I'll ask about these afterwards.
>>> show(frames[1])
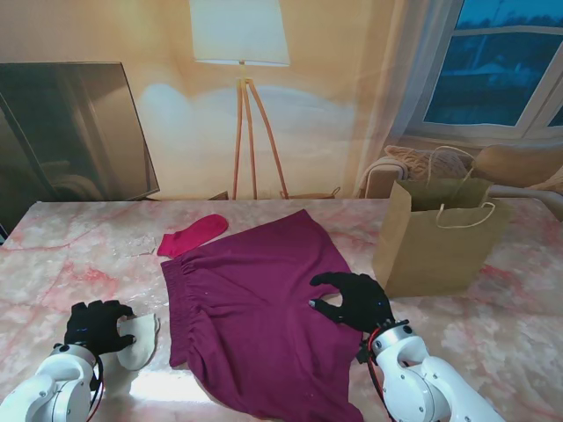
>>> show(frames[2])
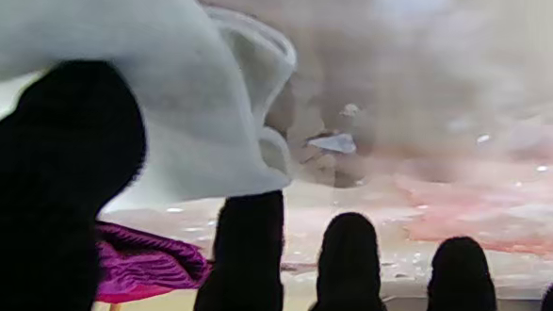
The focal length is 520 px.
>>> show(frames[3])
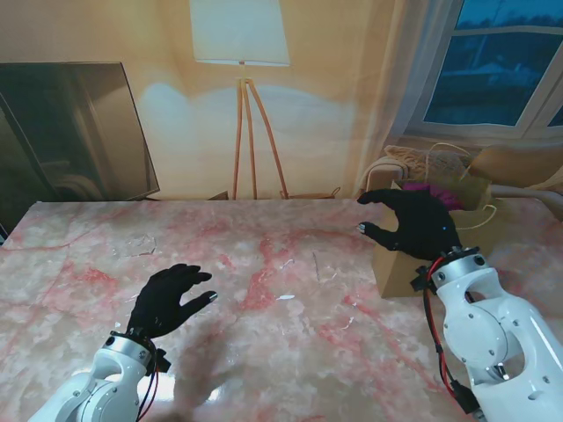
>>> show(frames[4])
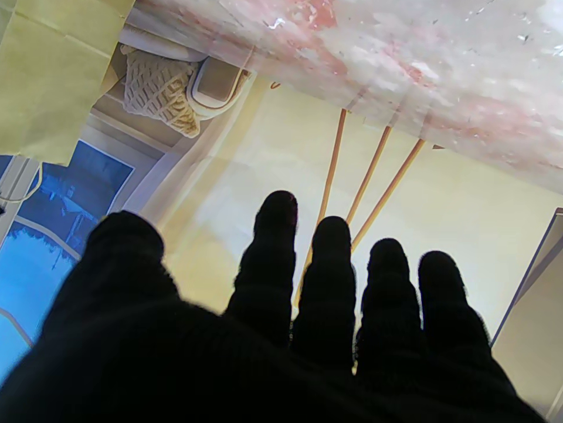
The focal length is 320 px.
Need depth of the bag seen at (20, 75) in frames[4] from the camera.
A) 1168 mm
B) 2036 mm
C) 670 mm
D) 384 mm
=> D
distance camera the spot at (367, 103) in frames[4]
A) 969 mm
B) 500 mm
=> B
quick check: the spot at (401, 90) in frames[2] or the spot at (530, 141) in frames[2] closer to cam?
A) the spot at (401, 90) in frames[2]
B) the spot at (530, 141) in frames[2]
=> A
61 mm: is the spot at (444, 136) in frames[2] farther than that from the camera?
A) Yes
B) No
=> A
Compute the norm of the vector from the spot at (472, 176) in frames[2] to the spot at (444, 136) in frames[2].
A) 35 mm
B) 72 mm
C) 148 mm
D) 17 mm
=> A
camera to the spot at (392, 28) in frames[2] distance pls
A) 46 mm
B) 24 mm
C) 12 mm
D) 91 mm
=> D
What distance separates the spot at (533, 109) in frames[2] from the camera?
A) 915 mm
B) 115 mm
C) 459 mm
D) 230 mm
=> B
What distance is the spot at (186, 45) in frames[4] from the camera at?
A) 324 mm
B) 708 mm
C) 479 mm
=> B
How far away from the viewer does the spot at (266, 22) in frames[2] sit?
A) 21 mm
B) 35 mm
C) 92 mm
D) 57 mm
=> C
